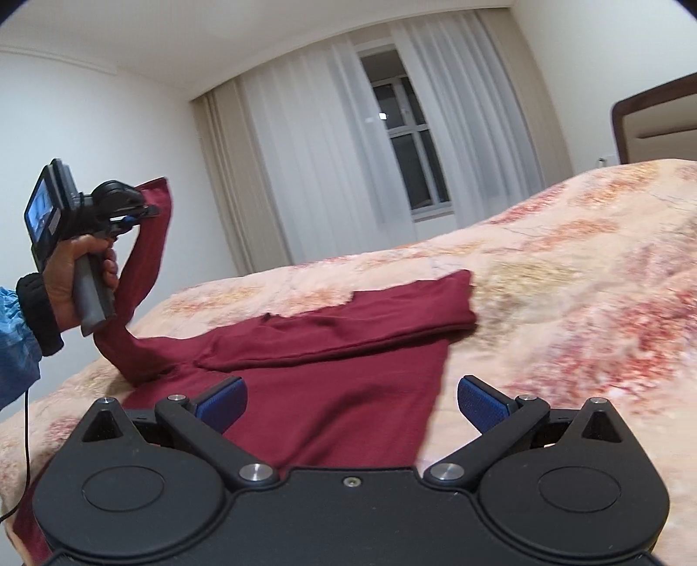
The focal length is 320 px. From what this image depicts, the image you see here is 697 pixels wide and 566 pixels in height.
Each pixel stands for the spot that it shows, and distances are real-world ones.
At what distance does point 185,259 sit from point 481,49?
3113 millimetres

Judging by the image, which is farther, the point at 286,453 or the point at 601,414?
the point at 286,453

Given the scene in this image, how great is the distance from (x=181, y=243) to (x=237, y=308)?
193.5 centimetres

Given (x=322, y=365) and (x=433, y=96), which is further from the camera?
(x=433, y=96)

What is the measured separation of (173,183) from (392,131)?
2280mm

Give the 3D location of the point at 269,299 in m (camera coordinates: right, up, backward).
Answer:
(-0.182, 0.000, -0.698)

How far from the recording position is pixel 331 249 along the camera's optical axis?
2.858 meters

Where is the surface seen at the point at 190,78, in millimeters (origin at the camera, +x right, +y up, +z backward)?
(-1538, 2087, -2260)

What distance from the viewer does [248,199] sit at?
2790 mm

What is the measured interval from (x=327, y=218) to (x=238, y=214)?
0.854 meters

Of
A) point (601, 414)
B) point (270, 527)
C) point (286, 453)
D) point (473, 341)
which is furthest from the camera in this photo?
point (473, 341)

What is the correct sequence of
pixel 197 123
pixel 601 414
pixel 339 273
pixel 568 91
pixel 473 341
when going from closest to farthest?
pixel 601 414
pixel 473 341
pixel 339 273
pixel 568 91
pixel 197 123

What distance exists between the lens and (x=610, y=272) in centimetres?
30.4

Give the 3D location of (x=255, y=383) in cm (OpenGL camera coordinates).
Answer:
(-10.1, -8.6, -31.9)

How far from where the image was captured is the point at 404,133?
3.175m

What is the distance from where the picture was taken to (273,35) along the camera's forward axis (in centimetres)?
208.2

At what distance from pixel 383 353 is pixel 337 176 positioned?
103.14 inches

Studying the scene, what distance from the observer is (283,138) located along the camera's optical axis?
8.658 feet

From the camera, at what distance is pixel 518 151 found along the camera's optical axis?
7.724 feet

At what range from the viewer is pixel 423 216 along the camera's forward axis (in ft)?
9.423

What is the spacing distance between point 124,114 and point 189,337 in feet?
7.446

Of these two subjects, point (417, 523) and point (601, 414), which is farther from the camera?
point (601, 414)

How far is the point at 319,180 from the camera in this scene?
2710 millimetres
